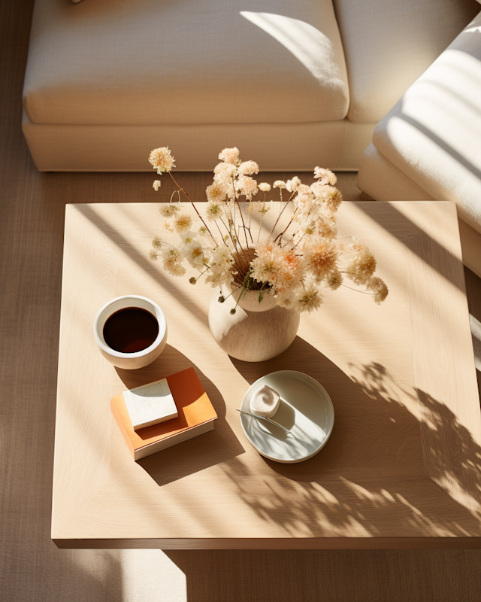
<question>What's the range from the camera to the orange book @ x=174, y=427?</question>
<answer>1.64 metres</answer>
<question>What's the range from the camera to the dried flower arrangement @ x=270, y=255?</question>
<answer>1.35 metres</answer>
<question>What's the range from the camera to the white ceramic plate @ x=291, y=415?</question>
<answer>1.68 metres</answer>
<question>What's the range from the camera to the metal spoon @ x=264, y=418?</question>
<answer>1.67 metres</answer>
